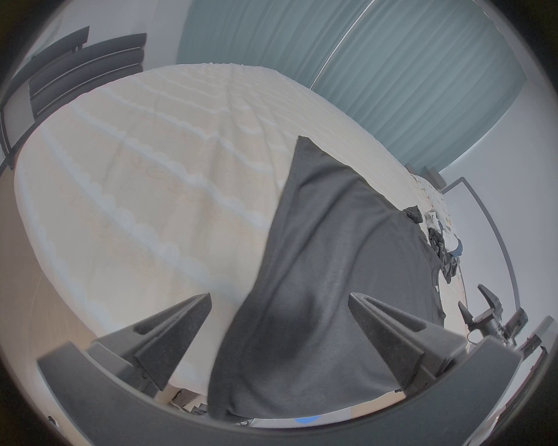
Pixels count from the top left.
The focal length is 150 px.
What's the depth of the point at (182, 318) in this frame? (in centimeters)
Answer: Approx. 6.0 centimeters.
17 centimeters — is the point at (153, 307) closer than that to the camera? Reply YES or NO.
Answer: YES.
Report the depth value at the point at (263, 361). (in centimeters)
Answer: Approx. 9.6 centimeters.
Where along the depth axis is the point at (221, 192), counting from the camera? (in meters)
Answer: Approx. 0.155 meters.
